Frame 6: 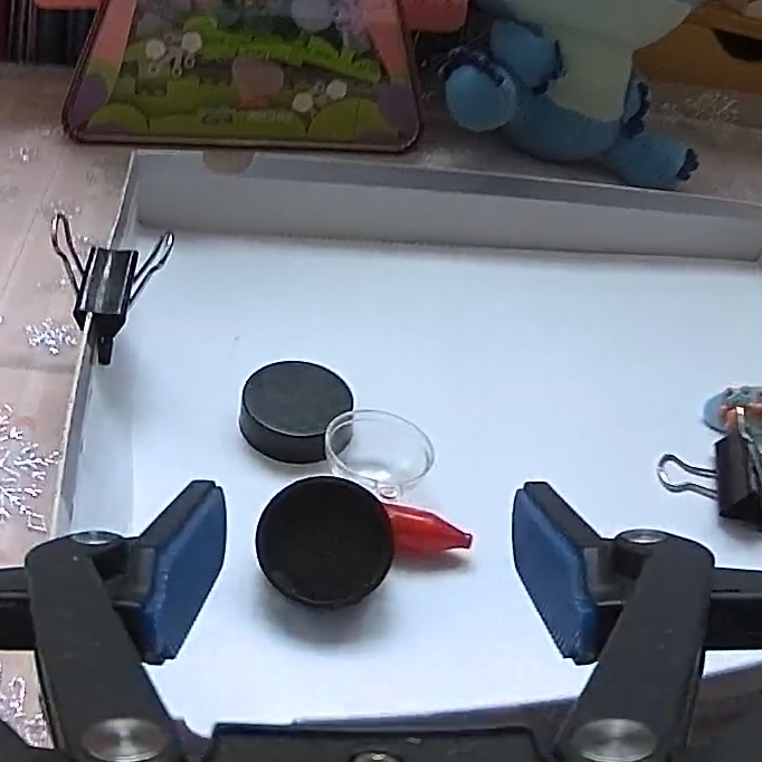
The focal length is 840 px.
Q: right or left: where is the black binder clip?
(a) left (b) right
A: (a) left
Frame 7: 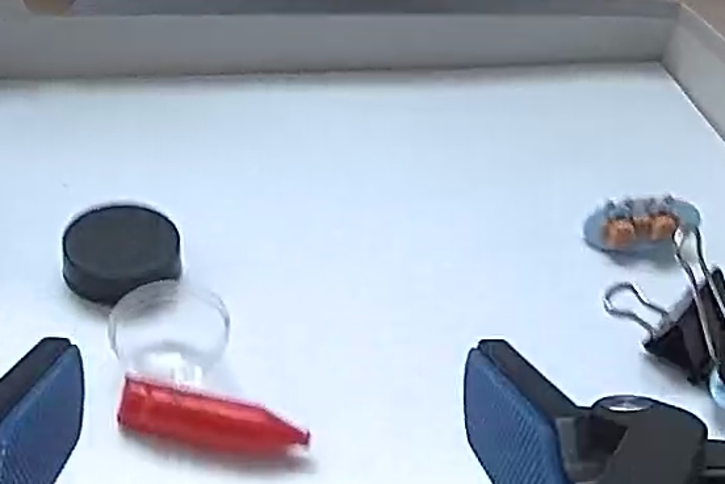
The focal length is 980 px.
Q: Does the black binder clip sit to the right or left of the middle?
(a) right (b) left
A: (a) right
